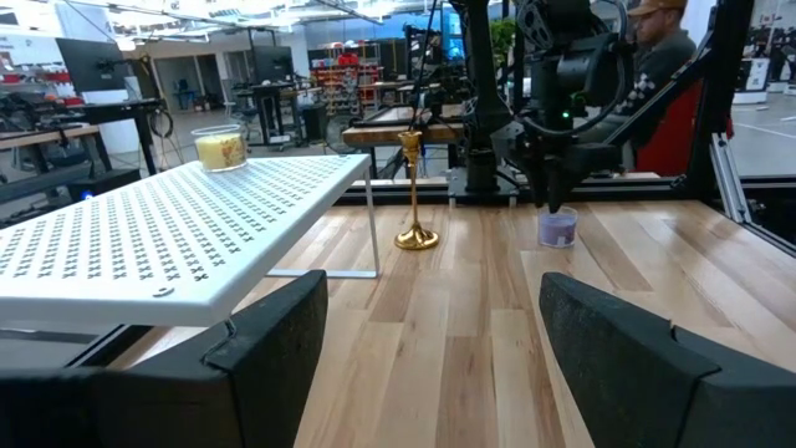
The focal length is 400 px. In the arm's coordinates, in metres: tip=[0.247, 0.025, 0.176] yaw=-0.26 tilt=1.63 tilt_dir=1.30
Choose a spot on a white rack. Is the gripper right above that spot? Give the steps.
White rack: at (151, 255)
Where the gripper would land: below the picture
Gap right in the picture ~ -0.162 m
Gap up in the picture ~ 0.126 m
Picture right, in the arm's axes = (cos(yaw), sin(yaw)) = (cos(-0.26), sin(-0.26)) = (0.966, -0.257)
Picture up, in the arm's axes = (-sin(yaw), cos(yaw)) = (0.257, 0.966)
Move = gap right * picture right + gap up * picture up = -0.162 * (0.966, -0.257) + 0.126 * (0.257, 0.966) = (-0.124, 0.163) m
Target = tip + move = (0.247, 0.025) + (-0.124, 0.163) = (0.123, 0.188) m
Length of the move = sqrt((-0.124)**2 + 0.163**2) = 0.205 m
Lined up (within 0.02 m)? 0.205 >= 0.02, so no
